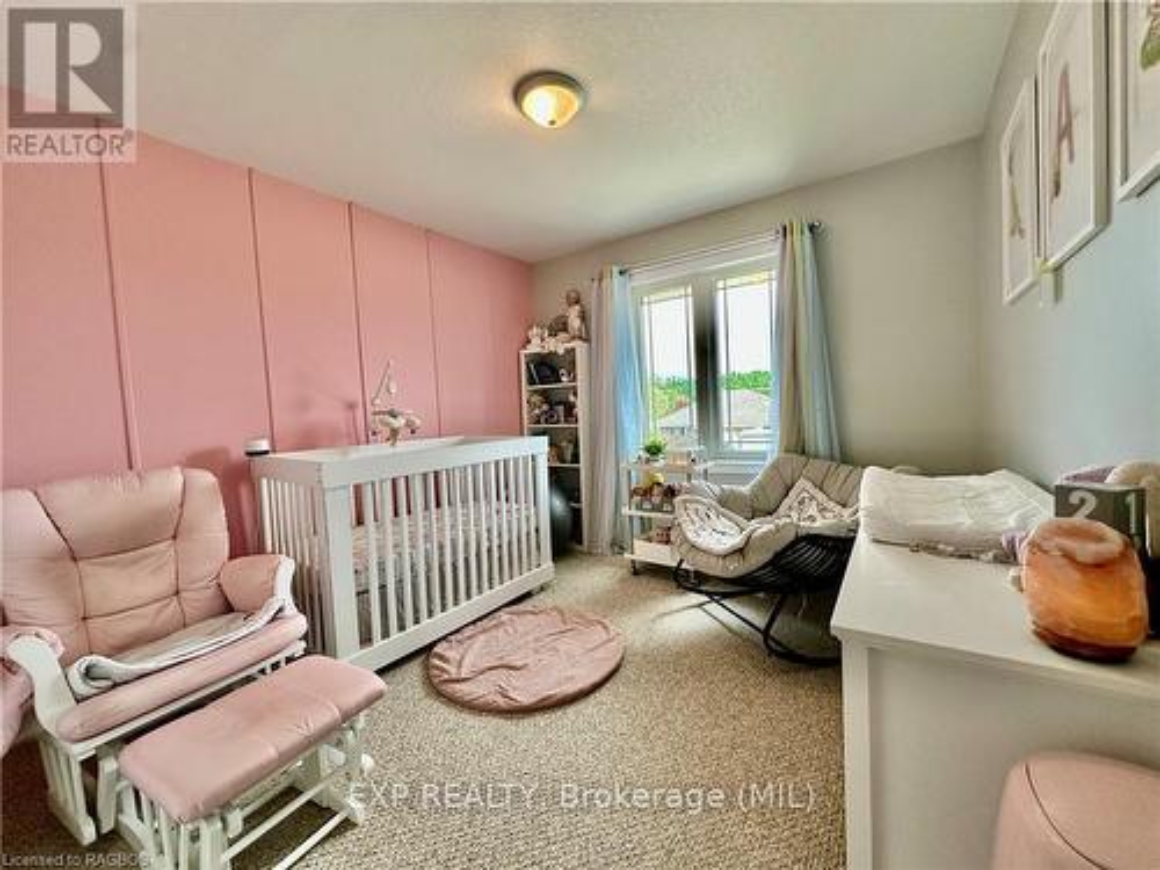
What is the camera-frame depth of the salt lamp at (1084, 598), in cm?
73.3
